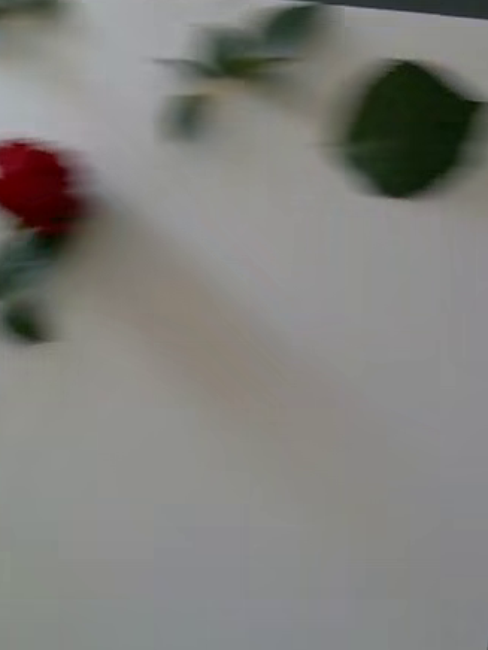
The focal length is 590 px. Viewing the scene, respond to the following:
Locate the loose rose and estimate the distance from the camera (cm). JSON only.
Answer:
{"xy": [30, 182], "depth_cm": 41.4}

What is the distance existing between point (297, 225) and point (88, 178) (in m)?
0.184

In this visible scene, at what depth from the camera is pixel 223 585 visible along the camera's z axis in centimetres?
36.1

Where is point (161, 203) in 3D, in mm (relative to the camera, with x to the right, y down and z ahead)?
(-63, -93, 446)

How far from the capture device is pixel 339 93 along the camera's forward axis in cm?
42.6

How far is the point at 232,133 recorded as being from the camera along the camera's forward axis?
0.444 m

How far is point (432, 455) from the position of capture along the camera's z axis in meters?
0.346

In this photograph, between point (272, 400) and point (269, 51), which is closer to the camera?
point (272, 400)

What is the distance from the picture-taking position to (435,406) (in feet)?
1.159

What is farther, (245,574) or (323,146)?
(323,146)

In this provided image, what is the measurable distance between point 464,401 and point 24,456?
11.93 inches

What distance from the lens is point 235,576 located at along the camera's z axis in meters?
0.360

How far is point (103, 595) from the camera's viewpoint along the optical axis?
0.380 metres

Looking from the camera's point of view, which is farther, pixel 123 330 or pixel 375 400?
pixel 123 330

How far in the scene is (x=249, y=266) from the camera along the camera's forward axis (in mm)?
411

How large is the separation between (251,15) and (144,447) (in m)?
0.349

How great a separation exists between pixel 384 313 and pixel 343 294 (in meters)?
0.029

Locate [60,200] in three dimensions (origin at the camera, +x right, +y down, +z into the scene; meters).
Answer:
(-0.139, -0.094, 0.436)
